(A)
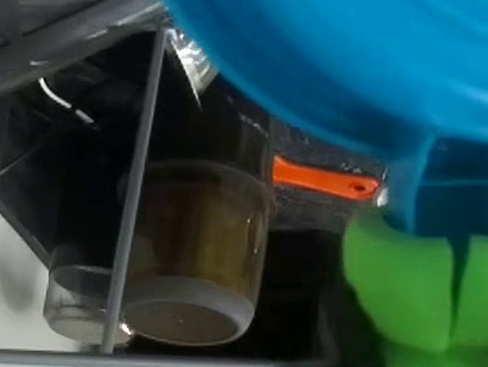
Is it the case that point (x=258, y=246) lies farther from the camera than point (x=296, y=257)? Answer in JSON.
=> {"estimate": false}
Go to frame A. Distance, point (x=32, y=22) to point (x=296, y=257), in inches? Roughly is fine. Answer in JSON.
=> {"estimate_in": 26}
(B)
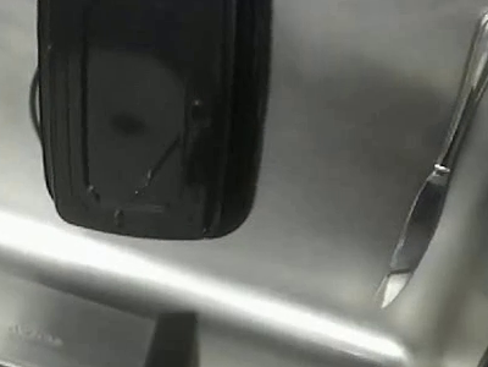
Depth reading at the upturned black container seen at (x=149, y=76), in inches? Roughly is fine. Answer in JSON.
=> {"estimate_in": 23}
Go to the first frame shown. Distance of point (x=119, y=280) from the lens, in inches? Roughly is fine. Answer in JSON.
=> {"estimate_in": 14}
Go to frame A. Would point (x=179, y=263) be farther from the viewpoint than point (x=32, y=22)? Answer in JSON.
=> {"estimate": true}
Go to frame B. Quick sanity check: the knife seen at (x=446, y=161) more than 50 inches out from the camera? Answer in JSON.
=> {"estimate": false}
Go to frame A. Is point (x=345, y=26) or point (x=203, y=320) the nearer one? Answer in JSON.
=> {"estimate": "point (x=345, y=26)"}
